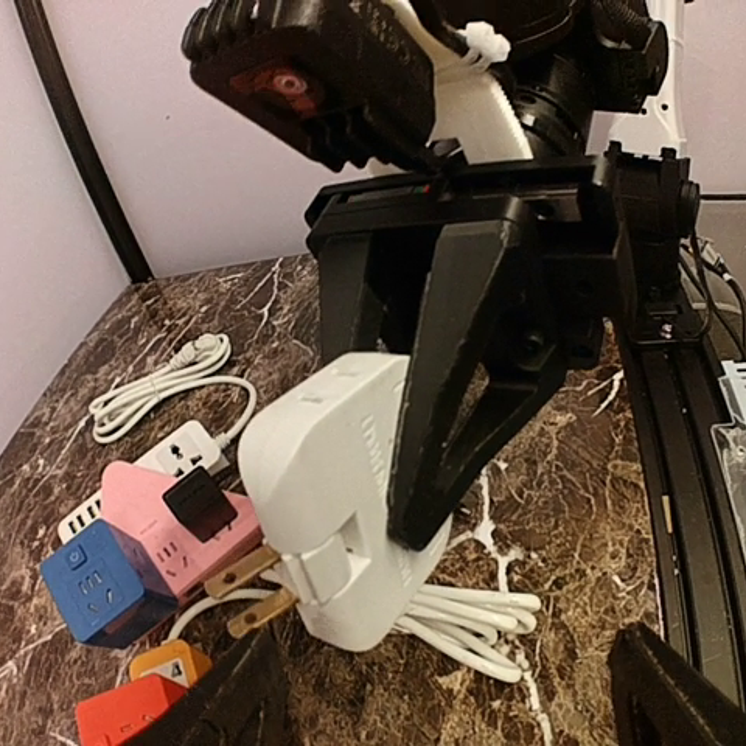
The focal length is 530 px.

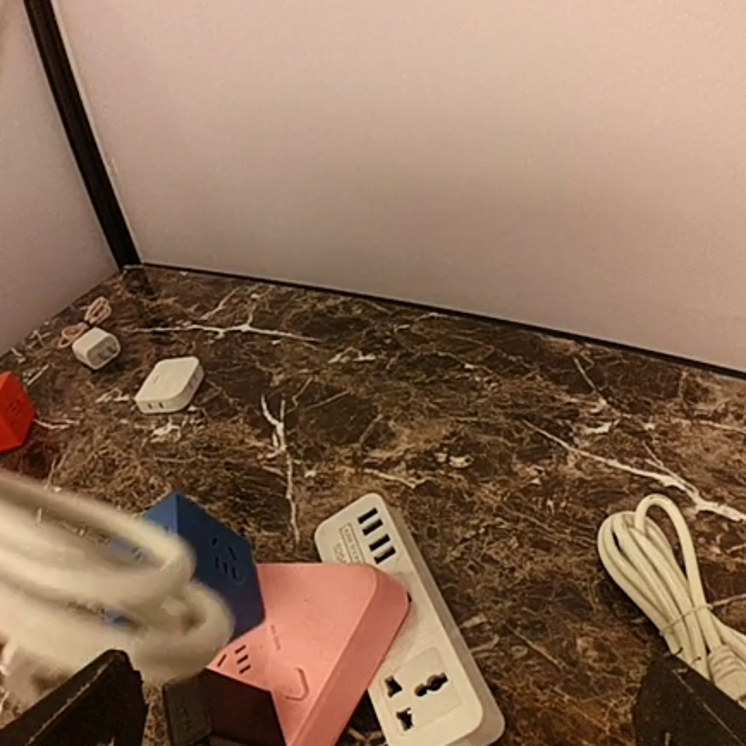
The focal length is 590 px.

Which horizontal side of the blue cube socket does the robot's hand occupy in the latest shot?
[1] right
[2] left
1
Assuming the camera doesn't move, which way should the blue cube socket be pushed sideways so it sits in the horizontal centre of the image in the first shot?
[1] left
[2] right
2
